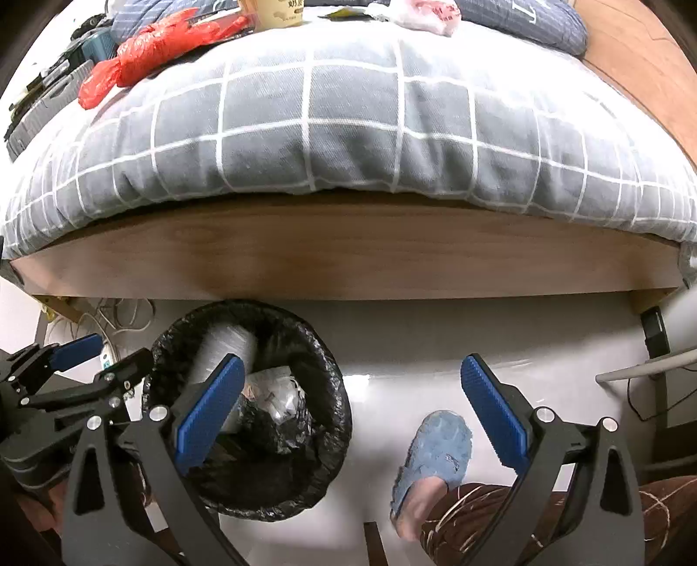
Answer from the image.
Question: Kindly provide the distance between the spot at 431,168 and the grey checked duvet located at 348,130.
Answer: ~1.9in

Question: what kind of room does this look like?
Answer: it looks like a bedroom with a pale, shiny floor.

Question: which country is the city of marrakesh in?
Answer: morocco

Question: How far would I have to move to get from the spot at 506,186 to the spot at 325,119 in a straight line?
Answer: Best guess: 4.4in.

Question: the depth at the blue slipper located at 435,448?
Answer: Estimated at 16.1in.

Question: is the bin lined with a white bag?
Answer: no, the bin's lining is black

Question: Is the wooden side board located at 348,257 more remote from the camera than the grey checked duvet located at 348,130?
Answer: Yes

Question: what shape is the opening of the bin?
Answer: the bin's opening is round.

